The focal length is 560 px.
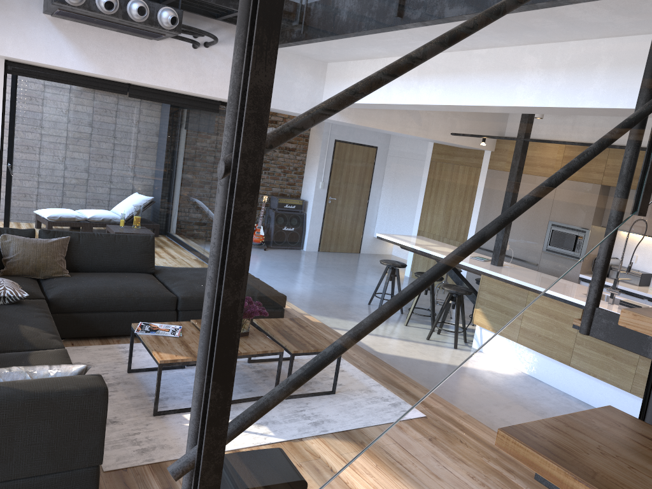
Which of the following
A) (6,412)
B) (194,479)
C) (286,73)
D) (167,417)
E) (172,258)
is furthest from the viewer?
(172,258)

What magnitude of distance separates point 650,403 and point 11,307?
3.66m

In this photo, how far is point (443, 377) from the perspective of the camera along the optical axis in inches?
33.7

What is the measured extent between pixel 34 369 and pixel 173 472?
2.01 metres

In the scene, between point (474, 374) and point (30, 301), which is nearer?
point (30, 301)

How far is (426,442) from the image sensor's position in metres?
3.52

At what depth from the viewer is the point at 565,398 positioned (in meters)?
5.19

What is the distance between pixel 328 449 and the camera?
2.51 feet

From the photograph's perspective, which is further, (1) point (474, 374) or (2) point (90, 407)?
(1) point (474, 374)

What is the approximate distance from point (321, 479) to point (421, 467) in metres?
2.67

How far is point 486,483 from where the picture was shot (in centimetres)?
315

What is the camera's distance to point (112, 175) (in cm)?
642

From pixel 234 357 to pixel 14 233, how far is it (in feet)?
15.0

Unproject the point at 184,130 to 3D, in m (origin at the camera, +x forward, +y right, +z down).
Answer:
(6.52, -1.64, -1.42)

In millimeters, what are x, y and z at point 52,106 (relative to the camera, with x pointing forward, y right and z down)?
(6116, -2962, -1594)

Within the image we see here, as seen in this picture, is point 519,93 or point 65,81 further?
point 65,81

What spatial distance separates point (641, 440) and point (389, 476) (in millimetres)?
2368

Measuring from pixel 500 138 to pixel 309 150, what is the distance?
32 centimetres

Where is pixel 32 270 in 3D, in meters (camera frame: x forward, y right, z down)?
(4.39, -2.29, 0.14)

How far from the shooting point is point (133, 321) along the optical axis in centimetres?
443

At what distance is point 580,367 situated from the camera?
5114mm

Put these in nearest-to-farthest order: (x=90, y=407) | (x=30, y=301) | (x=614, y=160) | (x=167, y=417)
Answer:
(x=614, y=160) < (x=90, y=407) < (x=167, y=417) < (x=30, y=301)

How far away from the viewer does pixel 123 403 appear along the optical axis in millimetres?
3405
